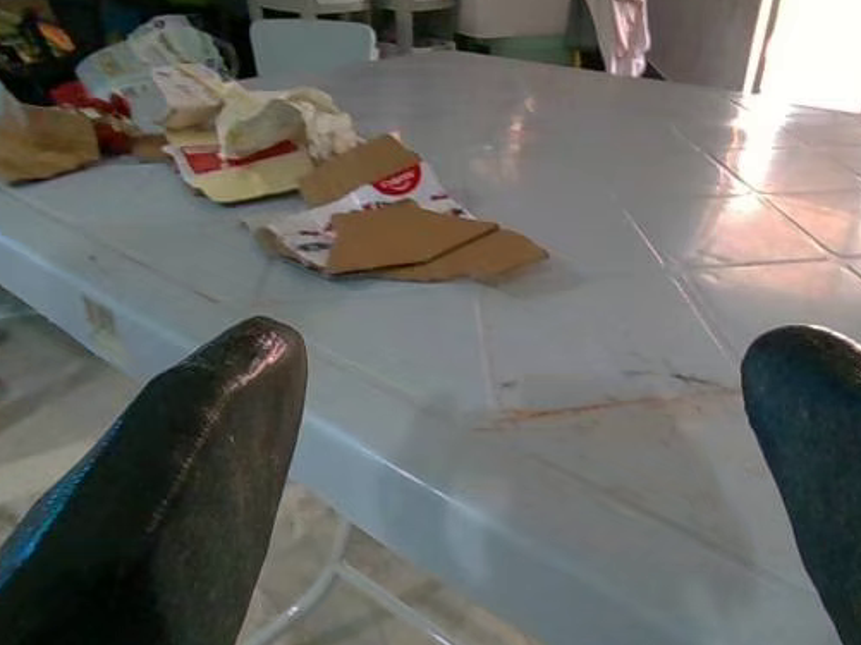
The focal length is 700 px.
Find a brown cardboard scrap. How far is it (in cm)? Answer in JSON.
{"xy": [403, 233], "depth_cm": 37.2}
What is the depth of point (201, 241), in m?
0.38
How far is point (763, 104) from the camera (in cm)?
78.9
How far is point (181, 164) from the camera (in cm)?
45.7
